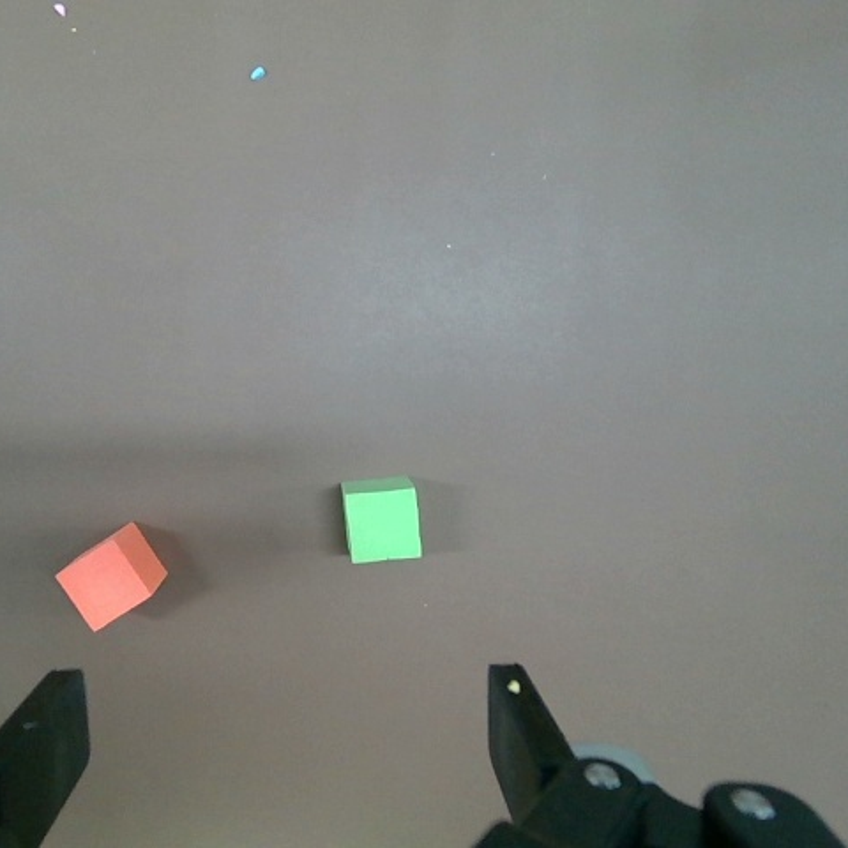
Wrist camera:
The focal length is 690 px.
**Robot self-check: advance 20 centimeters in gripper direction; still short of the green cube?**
yep

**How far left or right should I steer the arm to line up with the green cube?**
Close to 5.5 centimeters to the right.

